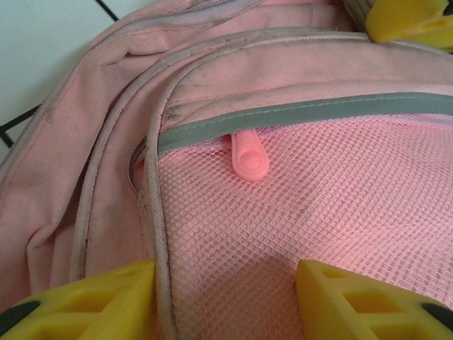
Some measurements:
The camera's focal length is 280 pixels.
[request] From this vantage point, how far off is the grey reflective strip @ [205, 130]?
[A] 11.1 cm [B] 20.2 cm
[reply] [A]
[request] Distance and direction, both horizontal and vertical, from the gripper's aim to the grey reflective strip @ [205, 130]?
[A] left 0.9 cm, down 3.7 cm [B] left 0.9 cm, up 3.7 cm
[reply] [B]
